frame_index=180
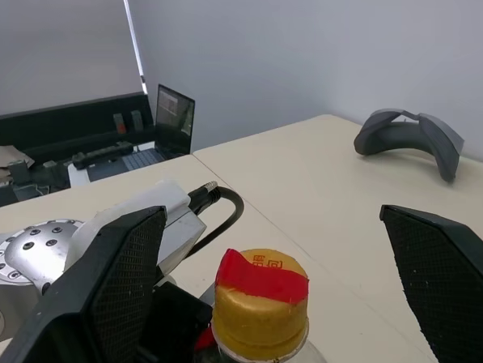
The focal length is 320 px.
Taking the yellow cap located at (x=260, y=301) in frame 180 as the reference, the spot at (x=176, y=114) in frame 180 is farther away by 811 millimeters.
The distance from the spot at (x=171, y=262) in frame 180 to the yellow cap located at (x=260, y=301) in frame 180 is 56 millimeters.
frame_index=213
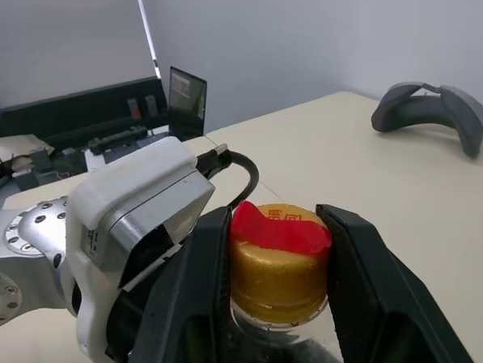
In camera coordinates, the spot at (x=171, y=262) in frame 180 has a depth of 130 millimeters.
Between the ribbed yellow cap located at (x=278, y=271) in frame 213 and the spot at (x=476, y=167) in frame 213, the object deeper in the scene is the spot at (x=476, y=167) in frame 213.
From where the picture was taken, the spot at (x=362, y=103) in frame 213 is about 711 millimeters away.
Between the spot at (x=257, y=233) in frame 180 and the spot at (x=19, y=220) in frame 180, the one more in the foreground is the spot at (x=257, y=233) in frame 180.
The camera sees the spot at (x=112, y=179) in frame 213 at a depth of 98 millimeters.
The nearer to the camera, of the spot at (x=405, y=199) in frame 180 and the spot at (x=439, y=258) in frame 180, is the spot at (x=439, y=258) in frame 180.
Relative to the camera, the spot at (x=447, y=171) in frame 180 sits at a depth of 474 millimeters.
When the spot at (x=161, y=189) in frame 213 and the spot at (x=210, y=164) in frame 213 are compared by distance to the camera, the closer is the spot at (x=161, y=189) in frame 213.
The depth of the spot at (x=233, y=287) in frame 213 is 86 millimeters.
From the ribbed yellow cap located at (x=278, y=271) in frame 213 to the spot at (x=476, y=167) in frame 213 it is 495 millimeters.
